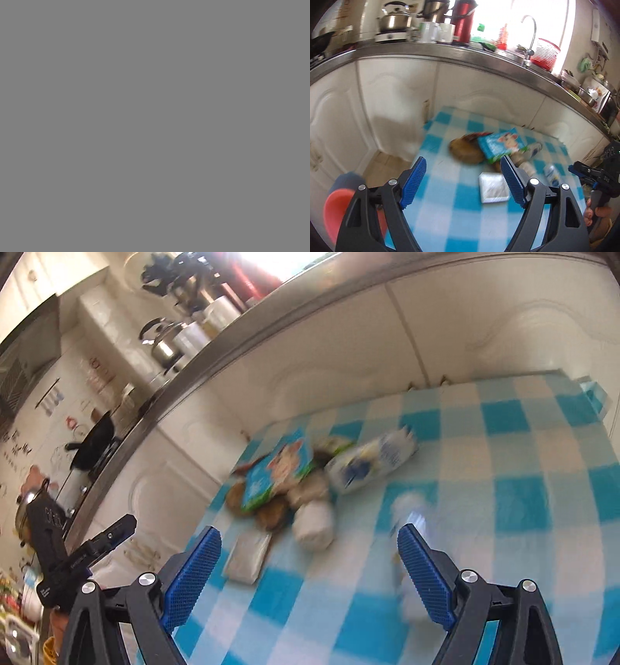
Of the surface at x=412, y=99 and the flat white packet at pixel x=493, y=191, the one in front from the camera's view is the flat white packet at pixel x=493, y=191.
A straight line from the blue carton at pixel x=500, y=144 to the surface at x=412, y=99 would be 36.2 cm long.
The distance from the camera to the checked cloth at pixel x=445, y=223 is 15.3 cm.
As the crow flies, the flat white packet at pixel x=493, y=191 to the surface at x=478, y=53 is 35.0 cm.
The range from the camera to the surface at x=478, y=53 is 29.1 cm.
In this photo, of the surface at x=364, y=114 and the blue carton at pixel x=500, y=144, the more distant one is the surface at x=364, y=114.
